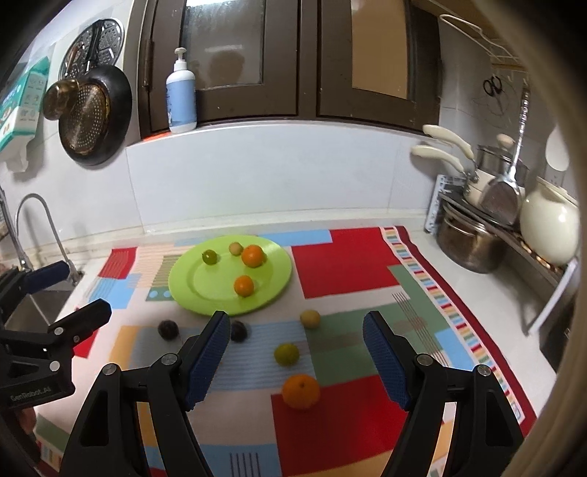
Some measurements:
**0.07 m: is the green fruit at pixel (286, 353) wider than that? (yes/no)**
no

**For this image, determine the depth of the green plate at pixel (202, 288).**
I'd estimate 34.8 cm.

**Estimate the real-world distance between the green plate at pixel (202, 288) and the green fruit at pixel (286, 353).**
It comes to 18.8 cm.

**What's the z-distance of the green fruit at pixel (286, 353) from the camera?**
Depth: 23.9 cm.

